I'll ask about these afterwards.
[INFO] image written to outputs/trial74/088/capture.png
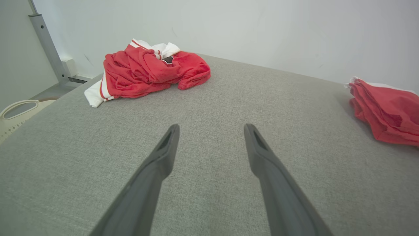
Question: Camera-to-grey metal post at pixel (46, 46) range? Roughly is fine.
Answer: 652 millimetres.

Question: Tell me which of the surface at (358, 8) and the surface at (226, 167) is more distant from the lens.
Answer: The surface at (358, 8).

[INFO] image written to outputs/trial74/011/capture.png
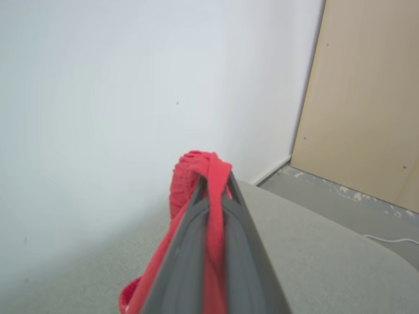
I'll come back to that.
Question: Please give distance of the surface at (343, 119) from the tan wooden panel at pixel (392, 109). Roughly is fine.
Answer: 196 millimetres.

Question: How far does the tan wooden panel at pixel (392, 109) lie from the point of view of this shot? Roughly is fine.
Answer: 889 millimetres.

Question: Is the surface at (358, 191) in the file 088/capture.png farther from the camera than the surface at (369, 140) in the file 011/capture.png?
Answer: Nope.

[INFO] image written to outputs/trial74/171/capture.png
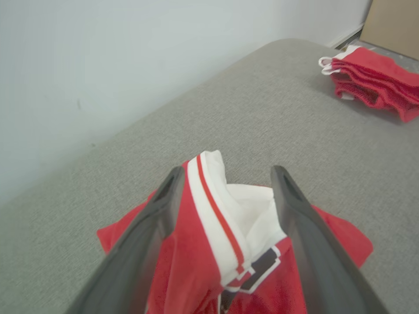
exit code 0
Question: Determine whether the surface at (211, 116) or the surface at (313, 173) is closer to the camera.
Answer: The surface at (313, 173).

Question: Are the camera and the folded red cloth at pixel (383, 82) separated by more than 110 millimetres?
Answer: Yep.

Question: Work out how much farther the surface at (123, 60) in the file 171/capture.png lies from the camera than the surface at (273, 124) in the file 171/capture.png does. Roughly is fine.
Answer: 136 millimetres.

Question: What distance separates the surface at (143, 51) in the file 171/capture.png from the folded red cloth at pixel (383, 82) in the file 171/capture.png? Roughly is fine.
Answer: 415 millimetres.

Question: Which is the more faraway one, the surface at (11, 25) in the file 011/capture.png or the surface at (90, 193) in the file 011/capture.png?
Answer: The surface at (90, 193) in the file 011/capture.png.

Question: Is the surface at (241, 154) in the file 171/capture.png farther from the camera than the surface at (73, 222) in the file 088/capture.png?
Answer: Yep.

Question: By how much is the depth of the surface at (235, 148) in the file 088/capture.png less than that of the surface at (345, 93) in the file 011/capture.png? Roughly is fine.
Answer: 792 millimetres.

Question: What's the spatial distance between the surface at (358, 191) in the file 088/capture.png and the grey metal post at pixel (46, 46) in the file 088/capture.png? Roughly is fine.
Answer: 1100 millimetres.

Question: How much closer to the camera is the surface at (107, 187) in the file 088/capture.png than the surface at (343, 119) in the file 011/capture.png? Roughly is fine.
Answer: 863 millimetres.

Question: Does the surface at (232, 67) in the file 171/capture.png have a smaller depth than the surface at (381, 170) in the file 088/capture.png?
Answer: Nope.

